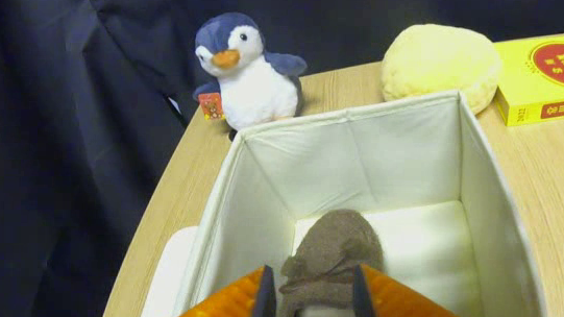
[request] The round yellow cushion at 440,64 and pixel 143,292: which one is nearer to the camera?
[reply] That's the round yellow cushion at 440,64.
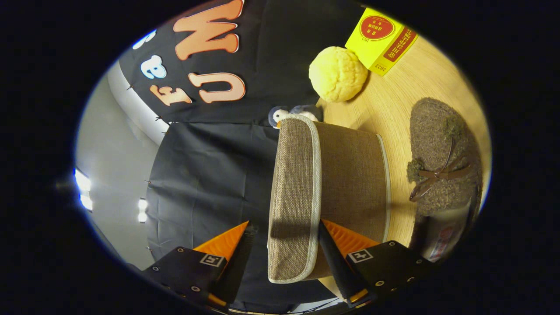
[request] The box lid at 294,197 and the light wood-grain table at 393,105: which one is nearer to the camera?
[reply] That's the box lid.
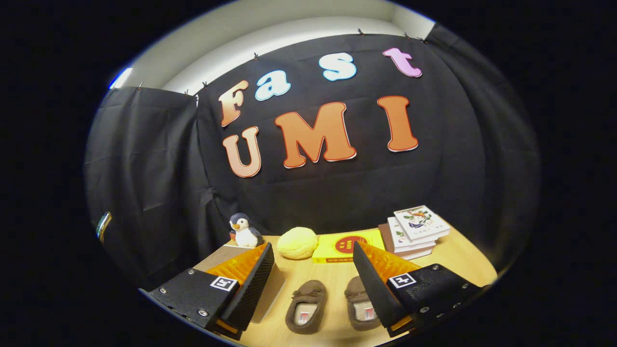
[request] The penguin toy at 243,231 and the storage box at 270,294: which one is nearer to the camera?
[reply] That's the storage box.
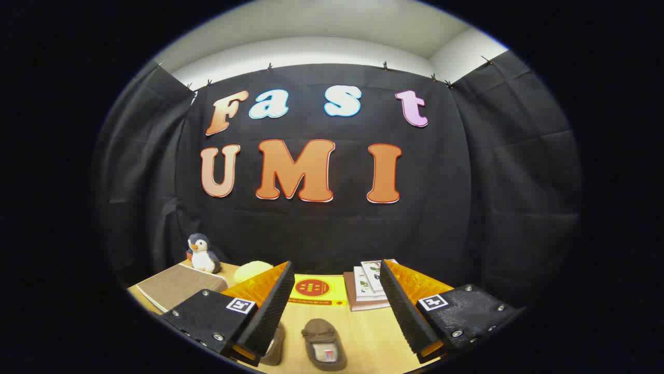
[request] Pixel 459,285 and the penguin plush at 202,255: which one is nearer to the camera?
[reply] That's the penguin plush at 202,255.
